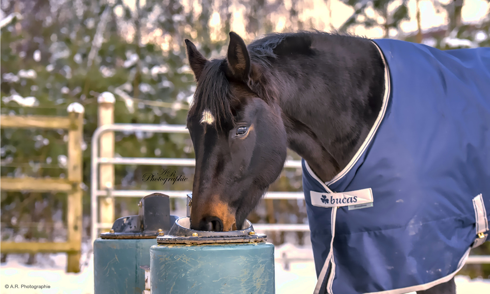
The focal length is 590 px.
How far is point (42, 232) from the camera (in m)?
6.467
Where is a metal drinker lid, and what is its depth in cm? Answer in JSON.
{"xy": [206, 236], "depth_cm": 214.8}
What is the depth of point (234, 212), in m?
2.265
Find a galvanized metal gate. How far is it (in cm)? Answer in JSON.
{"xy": [163, 163], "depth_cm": 453.1}
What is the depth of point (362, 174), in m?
2.349
